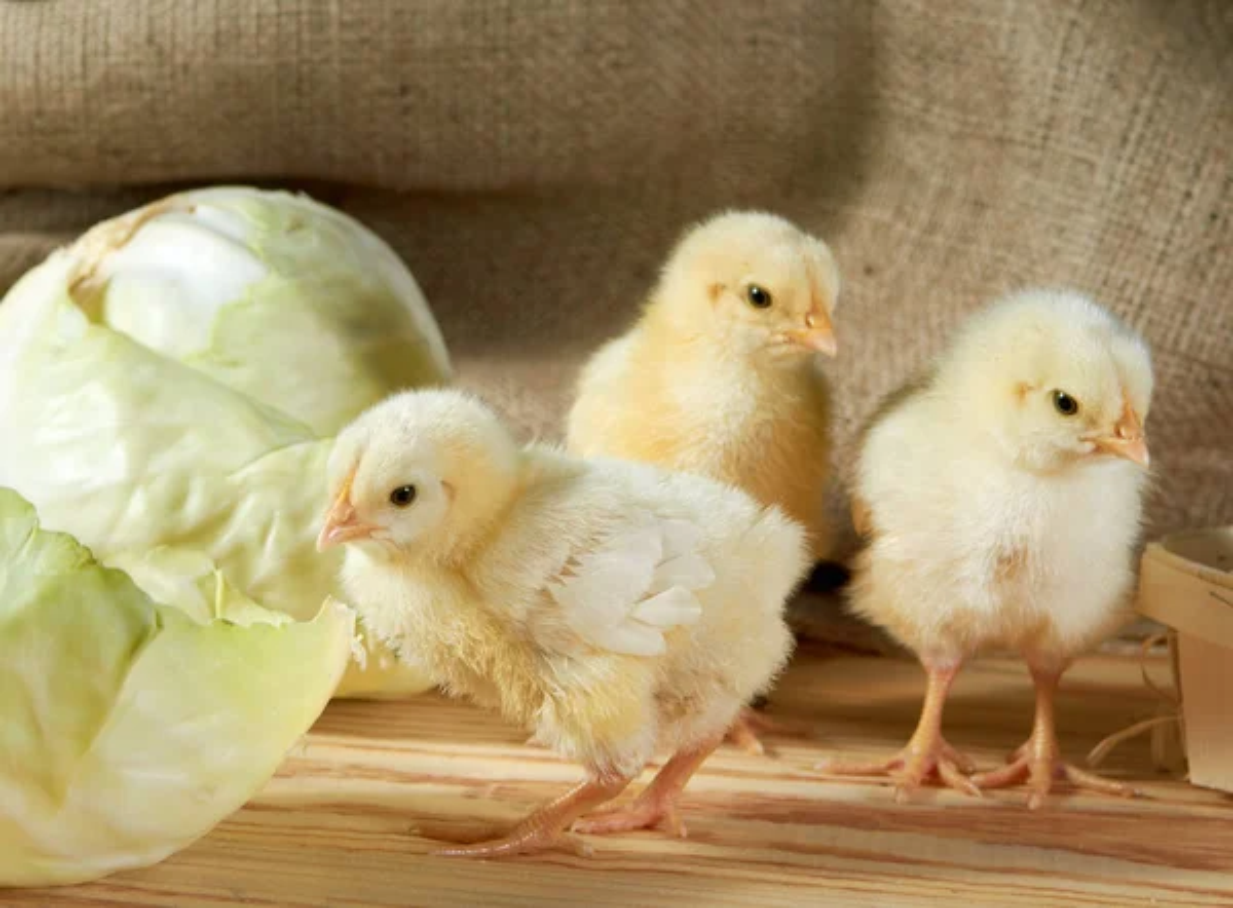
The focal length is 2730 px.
Test: the white chick located at (1005,516) width greater than 1 inch?
[A] Yes [B] No
A

How long is the white chick located at (1005,516) physically?
[A] 2 inches [B] 4 inches [C] 12 inches [D] 7 inches
B

